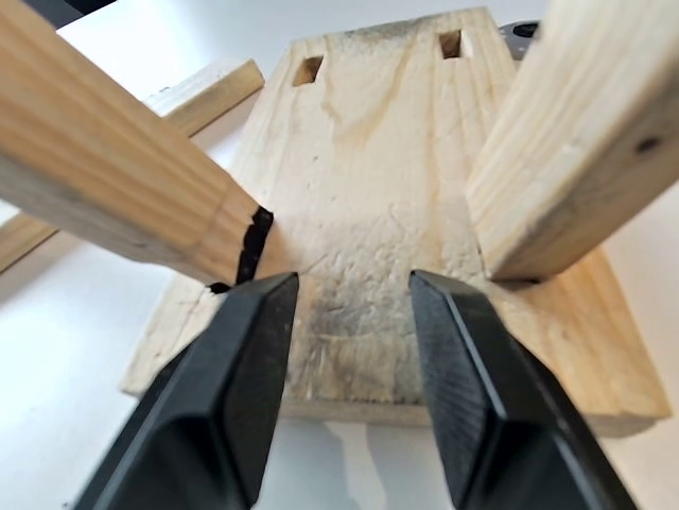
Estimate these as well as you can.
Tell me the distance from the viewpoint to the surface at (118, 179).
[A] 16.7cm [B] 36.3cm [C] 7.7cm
[C]
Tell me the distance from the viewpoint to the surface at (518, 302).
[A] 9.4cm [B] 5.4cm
[A]
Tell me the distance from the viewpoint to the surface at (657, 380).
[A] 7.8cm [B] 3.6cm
[A]
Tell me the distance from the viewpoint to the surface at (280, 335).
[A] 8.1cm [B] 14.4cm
[A]
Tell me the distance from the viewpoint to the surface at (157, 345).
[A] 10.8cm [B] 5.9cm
[A]
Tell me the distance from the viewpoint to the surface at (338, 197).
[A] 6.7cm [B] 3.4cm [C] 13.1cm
[C]
